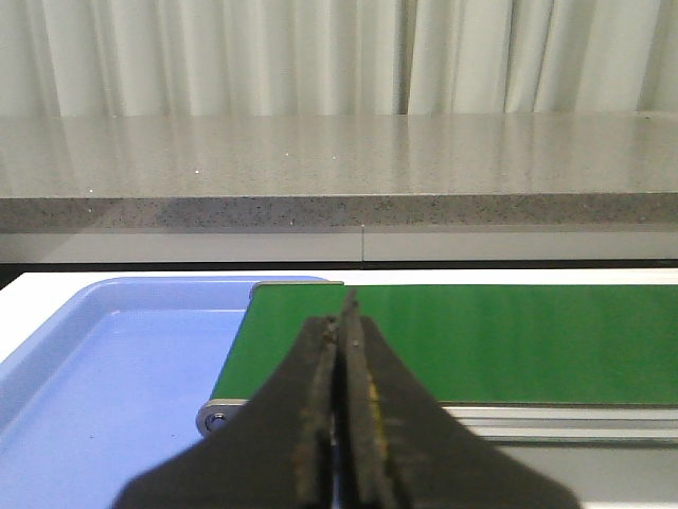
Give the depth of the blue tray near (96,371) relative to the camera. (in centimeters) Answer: 44.4 cm
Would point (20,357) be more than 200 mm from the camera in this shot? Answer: Yes
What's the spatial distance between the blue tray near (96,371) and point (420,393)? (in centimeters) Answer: 43.4 cm
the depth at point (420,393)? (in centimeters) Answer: 8.2 cm
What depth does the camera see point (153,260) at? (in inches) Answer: 25.3 in
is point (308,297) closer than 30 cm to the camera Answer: No
